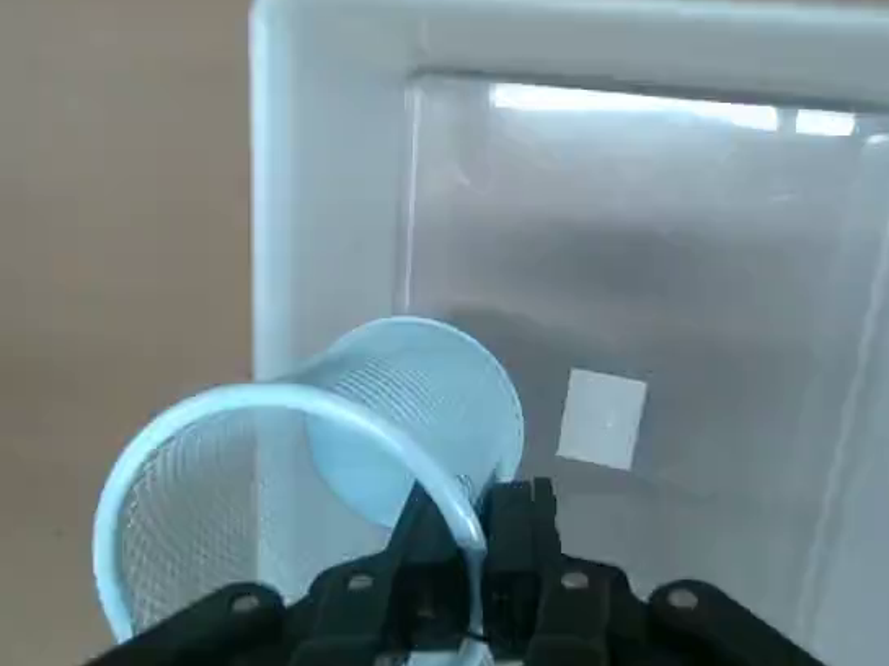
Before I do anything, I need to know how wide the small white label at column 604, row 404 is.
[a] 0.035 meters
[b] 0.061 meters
[a] 0.035 meters
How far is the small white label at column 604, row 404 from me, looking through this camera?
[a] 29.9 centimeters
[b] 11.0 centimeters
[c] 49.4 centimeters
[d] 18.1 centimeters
[a] 29.9 centimeters
